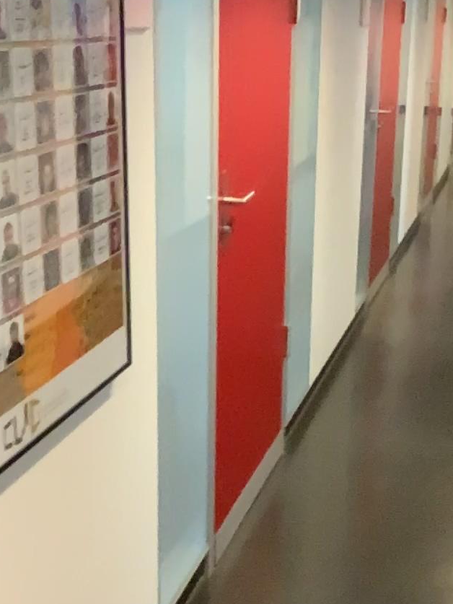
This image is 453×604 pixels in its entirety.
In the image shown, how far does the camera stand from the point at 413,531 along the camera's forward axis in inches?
141

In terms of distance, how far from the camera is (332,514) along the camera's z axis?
12.2 feet

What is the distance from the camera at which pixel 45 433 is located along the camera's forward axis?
2040mm

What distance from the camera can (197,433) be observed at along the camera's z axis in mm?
3143

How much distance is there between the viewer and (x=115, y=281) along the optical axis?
7.61ft

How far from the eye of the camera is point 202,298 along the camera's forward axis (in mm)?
3093

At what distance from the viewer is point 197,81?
293cm

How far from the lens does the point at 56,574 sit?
216 centimetres

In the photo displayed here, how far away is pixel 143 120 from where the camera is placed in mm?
2317
